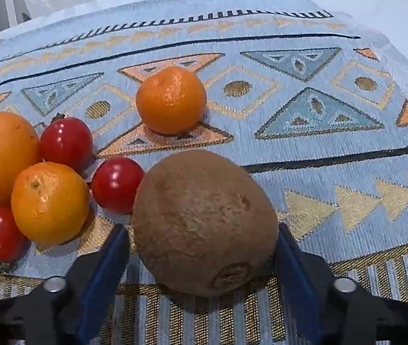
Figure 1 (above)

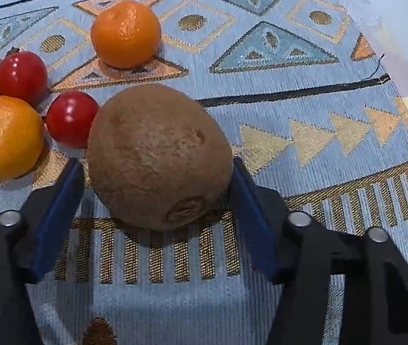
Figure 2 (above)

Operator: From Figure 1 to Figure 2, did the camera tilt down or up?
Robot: down
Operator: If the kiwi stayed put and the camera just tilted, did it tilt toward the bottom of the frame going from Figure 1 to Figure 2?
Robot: yes
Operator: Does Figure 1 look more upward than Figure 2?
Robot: yes
